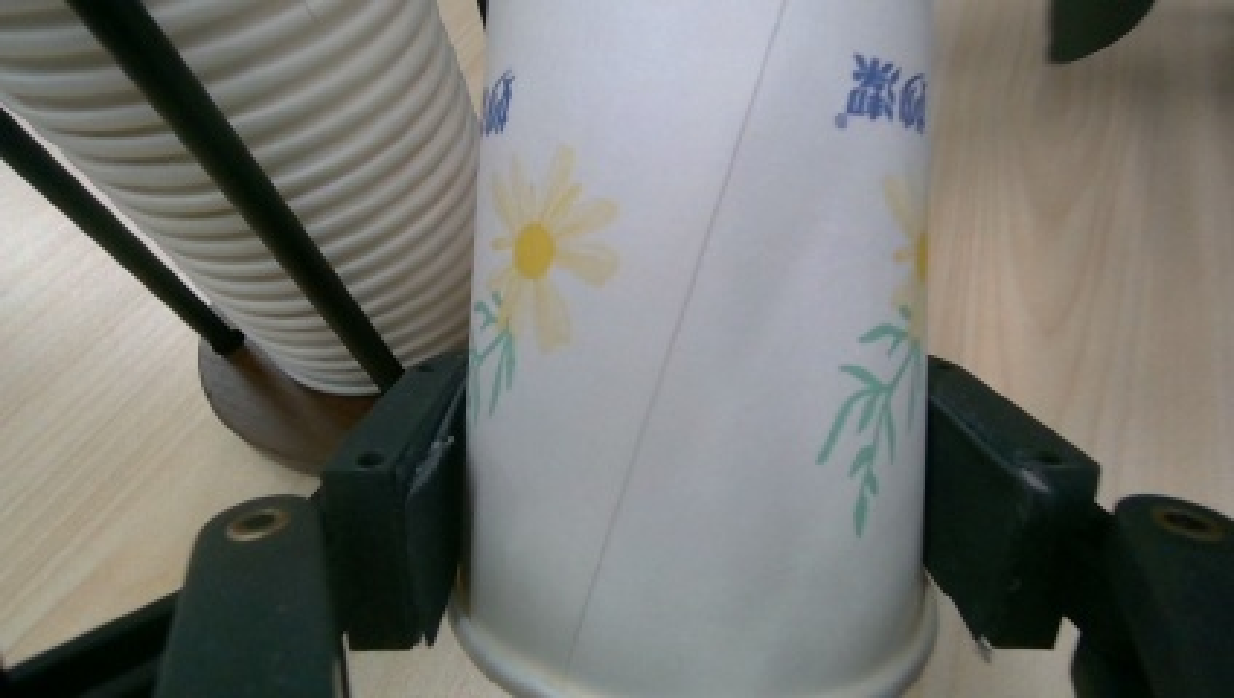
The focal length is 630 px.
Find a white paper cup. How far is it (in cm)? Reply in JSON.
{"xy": [697, 396], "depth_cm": 5.5}
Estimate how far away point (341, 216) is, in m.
0.113
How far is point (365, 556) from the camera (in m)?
0.063
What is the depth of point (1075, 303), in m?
0.161
